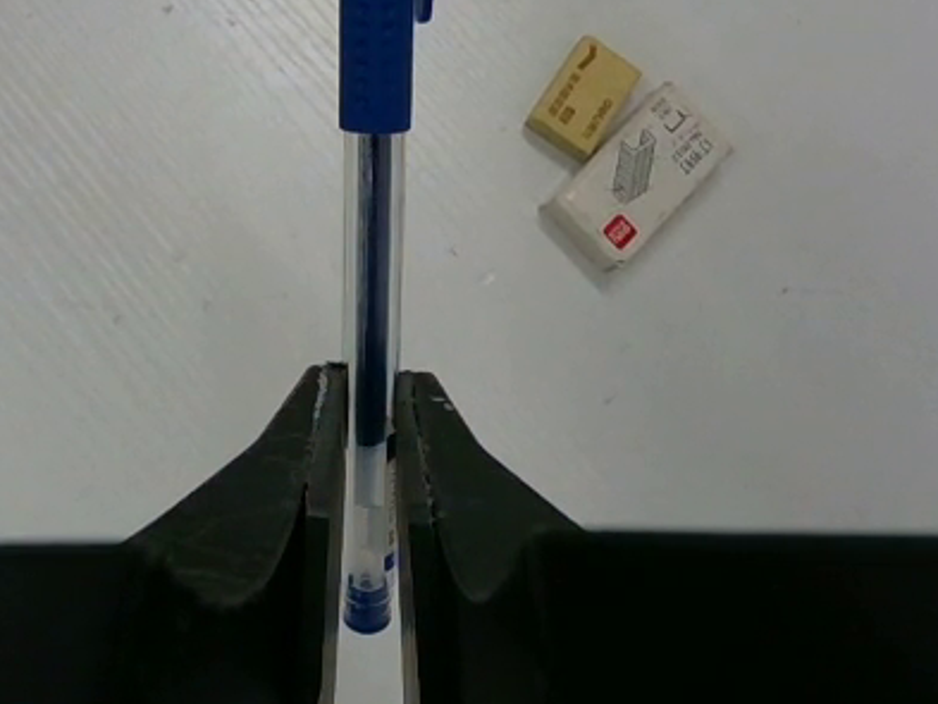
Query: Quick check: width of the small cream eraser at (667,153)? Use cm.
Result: 2.9 cm
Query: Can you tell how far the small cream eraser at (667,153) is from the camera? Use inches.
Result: 11.2 in
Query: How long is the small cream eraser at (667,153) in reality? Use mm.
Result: 55 mm
